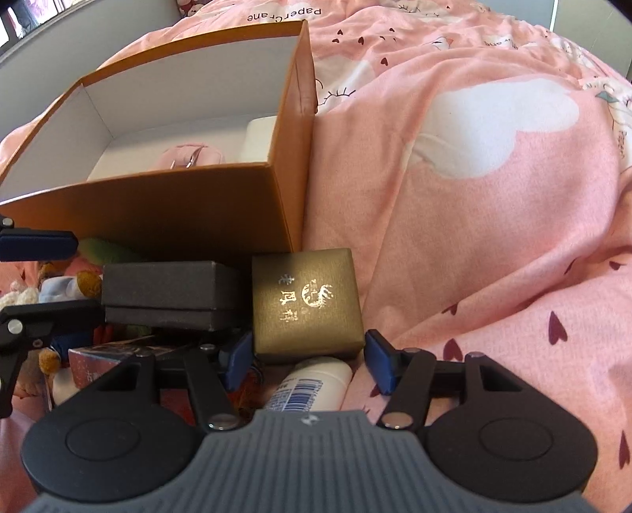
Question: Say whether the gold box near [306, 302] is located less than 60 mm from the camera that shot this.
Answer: no

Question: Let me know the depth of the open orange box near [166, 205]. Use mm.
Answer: around 133 mm

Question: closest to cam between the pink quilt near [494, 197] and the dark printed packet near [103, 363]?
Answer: the dark printed packet

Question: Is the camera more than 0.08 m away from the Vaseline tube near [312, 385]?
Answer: yes

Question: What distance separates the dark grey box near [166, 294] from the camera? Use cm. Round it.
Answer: around 13 cm

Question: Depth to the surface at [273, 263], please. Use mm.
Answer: around 164 mm

